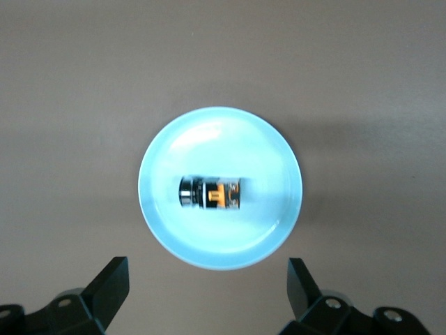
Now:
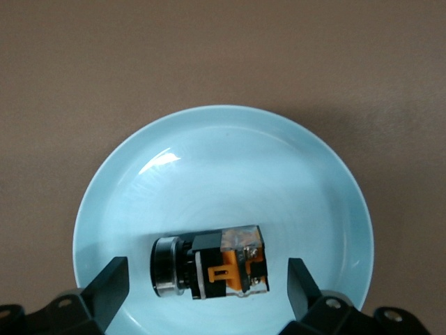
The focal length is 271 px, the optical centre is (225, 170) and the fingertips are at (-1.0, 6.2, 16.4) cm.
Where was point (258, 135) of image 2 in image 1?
[249, 128]
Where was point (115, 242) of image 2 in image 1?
[160, 178]
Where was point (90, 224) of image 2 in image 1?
[148, 165]
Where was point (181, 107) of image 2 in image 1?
[206, 105]
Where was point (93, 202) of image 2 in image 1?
[152, 153]
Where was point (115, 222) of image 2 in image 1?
[161, 166]
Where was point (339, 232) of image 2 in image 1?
[287, 189]
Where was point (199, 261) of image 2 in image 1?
[205, 188]
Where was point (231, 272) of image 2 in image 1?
[220, 196]
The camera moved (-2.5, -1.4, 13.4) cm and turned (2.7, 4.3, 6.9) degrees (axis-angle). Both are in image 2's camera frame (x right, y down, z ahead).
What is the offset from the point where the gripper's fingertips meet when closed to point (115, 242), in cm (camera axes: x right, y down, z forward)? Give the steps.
In image 1: (160, 178)
Lens distortion: small
With the camera's turn undone = (160, 178) rotated by (-2.7, -4.3, -6.9) degrees = (140, 200)
Disparity in y = 200 - 242 = -42 px
Pixels from centre = 200 - 170 = 30 px
Depth = (focal length * move down - pixels from centre * move ahead) / disparity = (271 * (-1.4) - 30 * 13.4) / (-42) = (-379.4 - 402) / (-42) = -781.4 / (-42) = 18.6 cm
Right of the camera = (x - centre x) * depth / focal length = (115 - 225) * 18.6 / 271 = -7.5 cm
Down from the camera = (y - centre y) * depth / focal length = (242 - 170) * 18.6 / 271 = 4.9 cm
Offset = (right, down, depth) - fingertips = (-7.5, 4.9, 18.6) - (-1.0, 6.2, 16.4) = (-6.5, -1.3, 2.2) cm
Between the fingers? no
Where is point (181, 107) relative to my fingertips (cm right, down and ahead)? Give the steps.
In image 1: (206, 105)
Lens distortion: small
With the camera's turn undone = (206, 105) rotated by (-2.7, -4.3, -6.9) degrees = (179, 122)
Disparity in y = 122 - 107 = 15 px
Pixels from centre = 122 - 170 = -48 px
Depth = (focal length * move down - pixels from centre * move ahead) / disparity = (271 * (-1.4) - (-48) * 13.4) / 15 = (-379.4 - (-643.2)) / 15 = 263.8 / 15 = 17.6 cm
Right of the camera = (x - centre x) * depth / focal length = (181 - 225) * 17.6 / 271 = -2.9 cm
Down from the camera = (y - centre y) * depth / focal length = (107 - 170) * 17.6 / 271 = -4.1 cm
Offset = (right, down, depth) - fingertips = (-2.9, -4.1, 17.6) - (-1.0, 6.2, 16.4) = (-1.9, -10.3, 1.2) cm
Between the fingers? no
